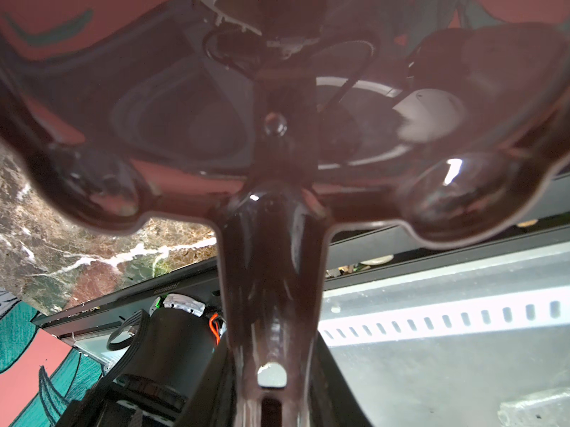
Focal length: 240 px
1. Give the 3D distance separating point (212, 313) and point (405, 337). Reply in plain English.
They're about 15.9cm apart.
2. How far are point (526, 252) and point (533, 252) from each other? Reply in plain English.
Close to 0.3cm.
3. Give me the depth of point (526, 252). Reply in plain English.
It's 13.4cm away.
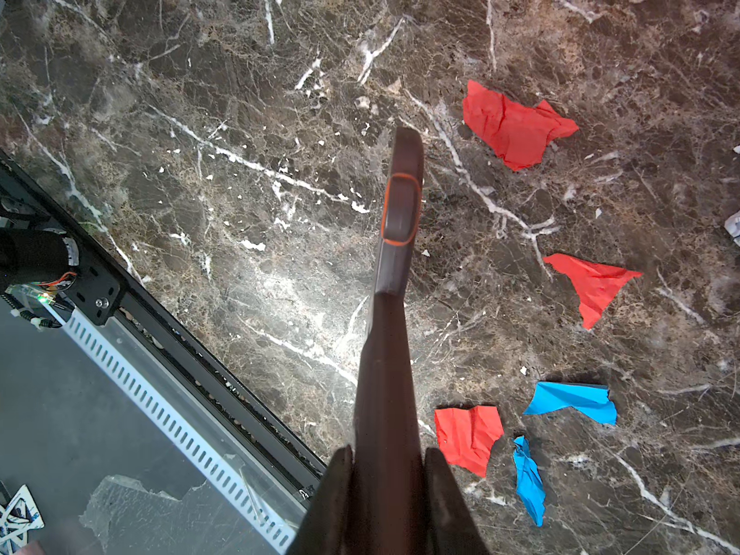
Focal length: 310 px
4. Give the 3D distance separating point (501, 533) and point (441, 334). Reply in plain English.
They're about 21.0cm apart.
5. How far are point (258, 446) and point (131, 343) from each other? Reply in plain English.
Close to 21.4cm.
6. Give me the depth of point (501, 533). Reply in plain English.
It's 31.7cm away.
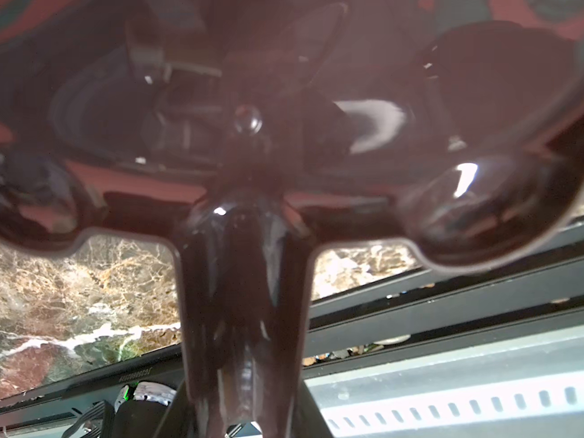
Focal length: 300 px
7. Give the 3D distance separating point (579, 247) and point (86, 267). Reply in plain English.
They're about 23.1cm apart.
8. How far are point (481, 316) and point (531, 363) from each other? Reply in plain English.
Close to 4.1cm.
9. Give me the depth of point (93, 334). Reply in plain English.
It's 18.9cm away.
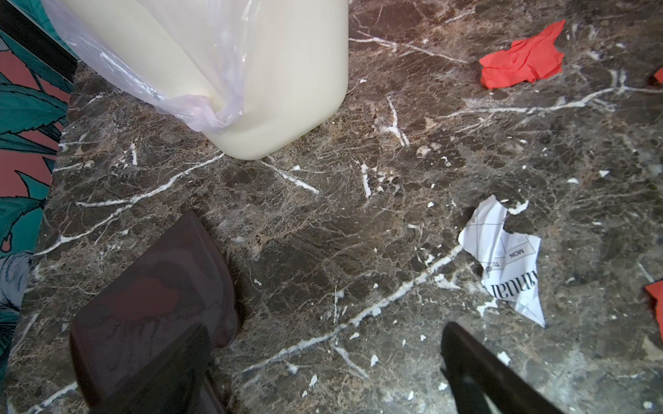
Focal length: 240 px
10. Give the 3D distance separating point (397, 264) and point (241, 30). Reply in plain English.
They're about 20.9cm apart.
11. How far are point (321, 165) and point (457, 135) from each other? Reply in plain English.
Close to 15.6cm.
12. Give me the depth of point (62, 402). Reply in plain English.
It's 22.8cm away.
